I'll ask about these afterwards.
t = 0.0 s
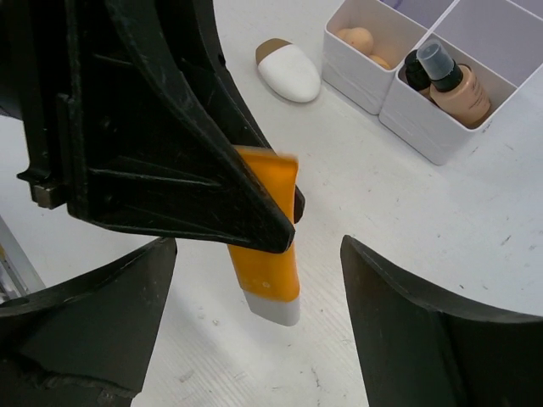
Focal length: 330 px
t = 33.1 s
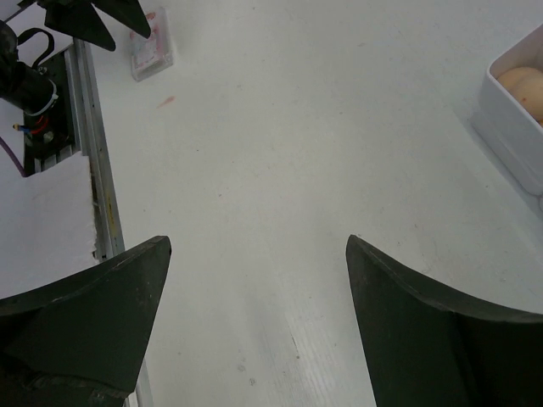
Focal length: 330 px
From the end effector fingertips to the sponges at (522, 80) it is 235 mm.
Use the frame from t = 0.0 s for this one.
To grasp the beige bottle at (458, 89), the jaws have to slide right.
